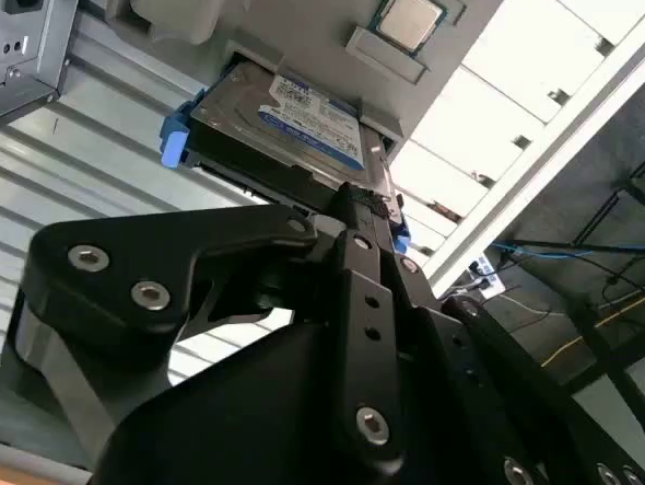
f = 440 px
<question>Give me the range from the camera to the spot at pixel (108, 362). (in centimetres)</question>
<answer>Close to 7 centimetres.</answer>
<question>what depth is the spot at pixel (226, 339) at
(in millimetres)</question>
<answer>I'd estimate 461 millimetres.</answer>
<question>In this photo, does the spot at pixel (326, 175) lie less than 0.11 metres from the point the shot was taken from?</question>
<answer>no</answer>
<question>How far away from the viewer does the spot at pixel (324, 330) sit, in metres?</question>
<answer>Around 0.09 metres.</answer>
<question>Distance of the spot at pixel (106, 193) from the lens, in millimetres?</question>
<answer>368 millimetres from the camera.</answer>
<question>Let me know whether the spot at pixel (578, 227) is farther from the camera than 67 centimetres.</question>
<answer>yes</answer>
